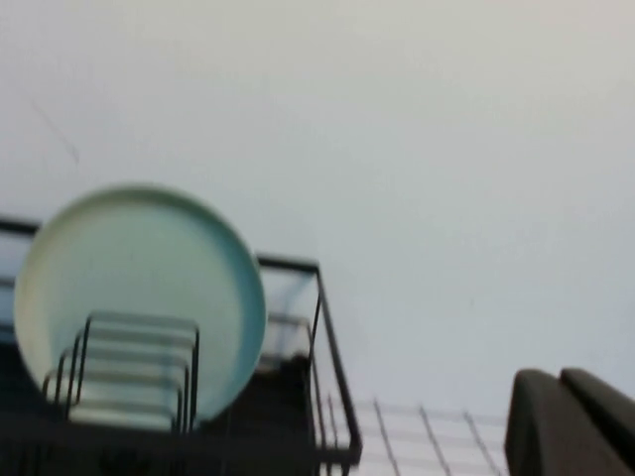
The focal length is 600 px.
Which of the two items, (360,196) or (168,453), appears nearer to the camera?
(168,453)

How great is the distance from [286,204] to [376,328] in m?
0.15

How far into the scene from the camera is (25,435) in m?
0.29

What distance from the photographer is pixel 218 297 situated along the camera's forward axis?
515mm

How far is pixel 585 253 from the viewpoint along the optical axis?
0.58 metres

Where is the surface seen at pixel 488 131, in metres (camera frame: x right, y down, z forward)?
(0.161, -0.102, 0.541)

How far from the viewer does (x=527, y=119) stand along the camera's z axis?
1.776 feet

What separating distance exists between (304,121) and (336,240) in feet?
0.38

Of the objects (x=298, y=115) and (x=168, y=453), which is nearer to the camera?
(x=168, y=453)

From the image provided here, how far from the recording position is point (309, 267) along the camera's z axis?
0.56 meters

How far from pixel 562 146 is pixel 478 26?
0.13 meters

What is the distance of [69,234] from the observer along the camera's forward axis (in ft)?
1.61

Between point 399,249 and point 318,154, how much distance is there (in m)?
0.12

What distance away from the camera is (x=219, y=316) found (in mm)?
516

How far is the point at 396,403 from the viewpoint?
0.61 meters

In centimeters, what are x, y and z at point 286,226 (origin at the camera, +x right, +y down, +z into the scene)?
(-2.2, -1.7, 55.4)

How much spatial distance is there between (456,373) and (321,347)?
141 millimetres

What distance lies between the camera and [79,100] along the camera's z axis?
19.91 inches

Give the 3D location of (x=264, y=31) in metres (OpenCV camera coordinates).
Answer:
(-0.038, -0.179, 0.503)

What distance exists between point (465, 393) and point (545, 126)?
0.899ft
